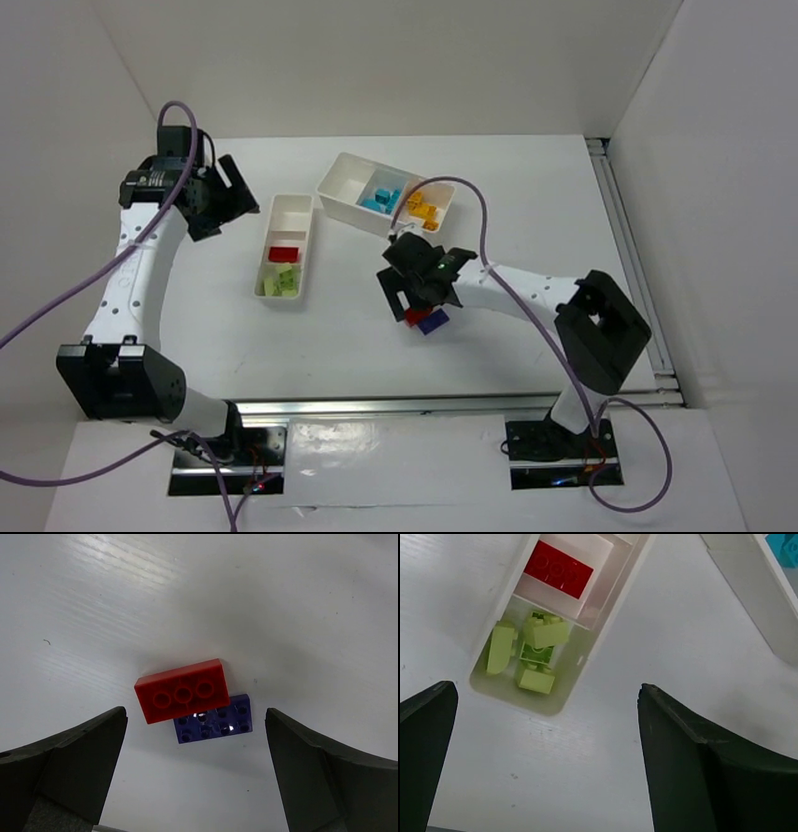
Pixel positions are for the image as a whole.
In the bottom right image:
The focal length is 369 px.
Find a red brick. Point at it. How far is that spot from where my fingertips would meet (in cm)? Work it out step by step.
Where the fingertips would meet: pixel (540, 691), depth ~ 14.9 cm
Red brick: pixel (559, 570), depth ~ 33.2 cm
Forward = object depth - fingertip depth = 33.2 - 14.9 = 18.3 cm
Right of the fingertips ~ 0.9 cm
Down from the fingertips ~ -8.9 cm
Total distance = sqrt(forward**2 + right**2 + down**2) = sqrt(18.3**2 + 0.9**2 + (-8.9)**2) = 20.4 cm
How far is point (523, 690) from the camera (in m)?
0.357
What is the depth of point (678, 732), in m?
0.092
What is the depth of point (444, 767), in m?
0.391
